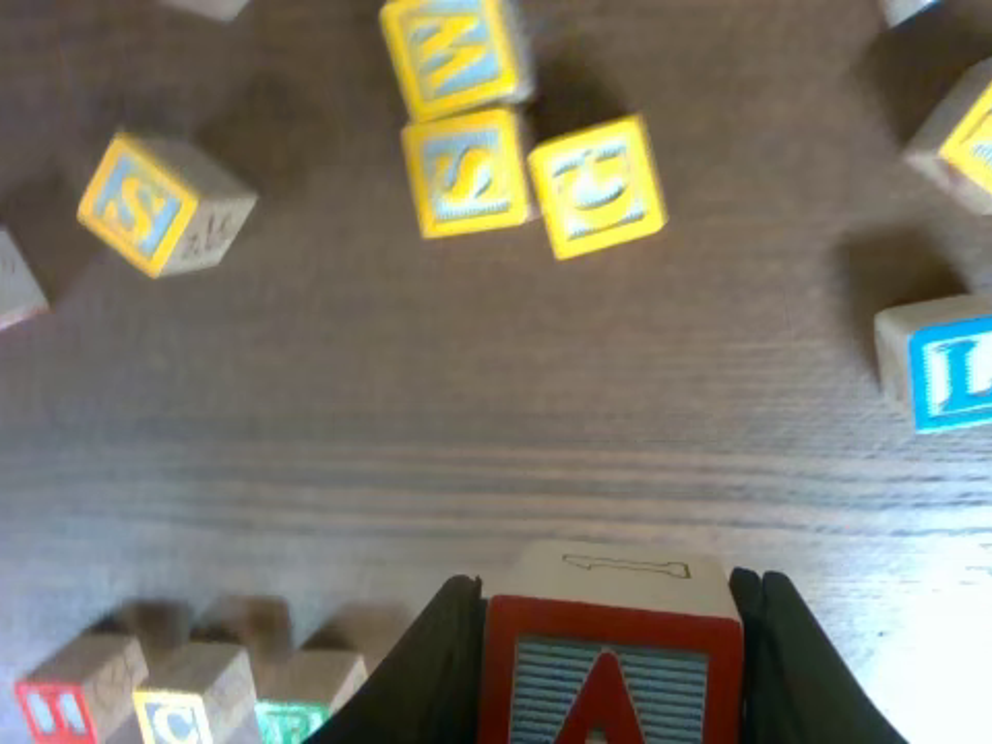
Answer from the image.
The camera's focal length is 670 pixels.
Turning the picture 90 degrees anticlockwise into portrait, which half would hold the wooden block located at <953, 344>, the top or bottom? Top
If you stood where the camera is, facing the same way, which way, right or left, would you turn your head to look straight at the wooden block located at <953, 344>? Right
